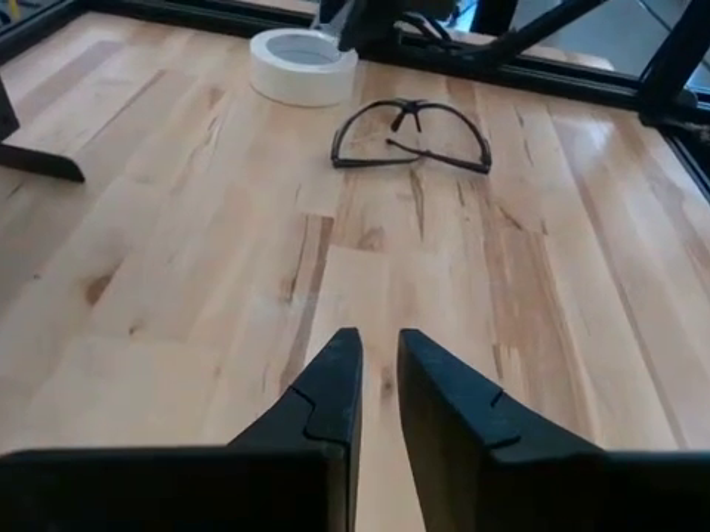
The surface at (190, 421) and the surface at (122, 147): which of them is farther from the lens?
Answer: The surface at (122, 147)
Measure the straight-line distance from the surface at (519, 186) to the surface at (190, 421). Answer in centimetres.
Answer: 35.4 cm
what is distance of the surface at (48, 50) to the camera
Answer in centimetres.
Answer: 50.7 cm
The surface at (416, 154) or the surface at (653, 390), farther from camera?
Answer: The surface at (416, 154)
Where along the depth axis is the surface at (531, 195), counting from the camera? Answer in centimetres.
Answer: 44.4 cm
